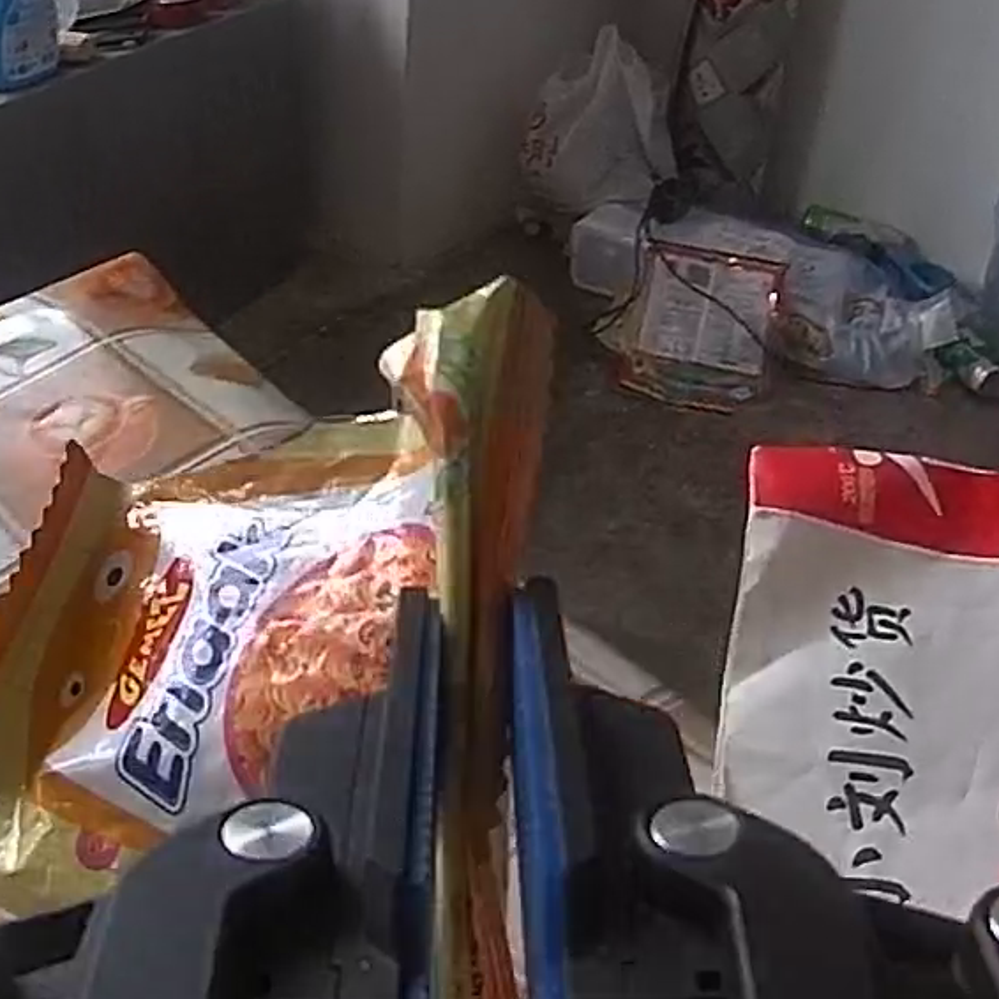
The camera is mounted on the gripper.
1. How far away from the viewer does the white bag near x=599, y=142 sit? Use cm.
150.4
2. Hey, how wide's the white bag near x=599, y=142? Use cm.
24.0
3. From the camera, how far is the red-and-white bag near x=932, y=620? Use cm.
21.6
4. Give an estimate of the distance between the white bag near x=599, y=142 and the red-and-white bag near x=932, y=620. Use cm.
134.4
